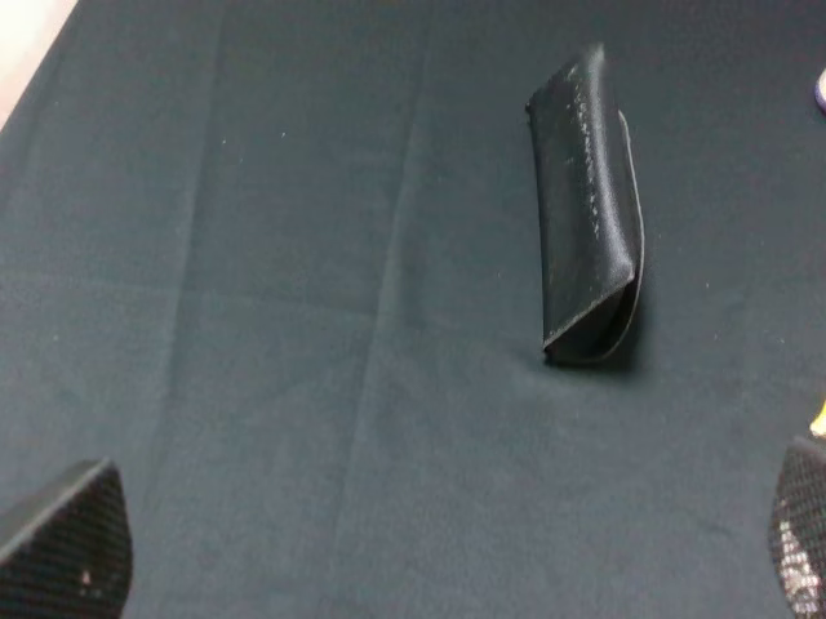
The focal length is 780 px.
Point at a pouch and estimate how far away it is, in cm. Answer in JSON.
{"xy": [587, 213], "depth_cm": 39.4}
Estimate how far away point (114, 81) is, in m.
0.486
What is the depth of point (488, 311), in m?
0.434
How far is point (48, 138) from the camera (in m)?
0.459
